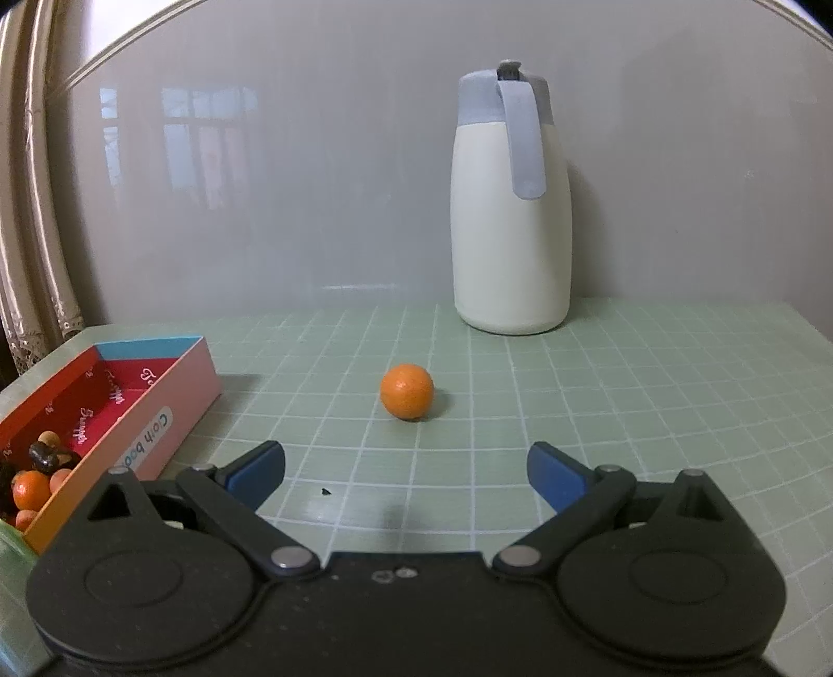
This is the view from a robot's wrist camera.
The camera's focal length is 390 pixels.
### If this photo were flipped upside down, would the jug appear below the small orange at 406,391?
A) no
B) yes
B

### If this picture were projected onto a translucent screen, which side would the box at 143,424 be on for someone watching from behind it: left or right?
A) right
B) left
A

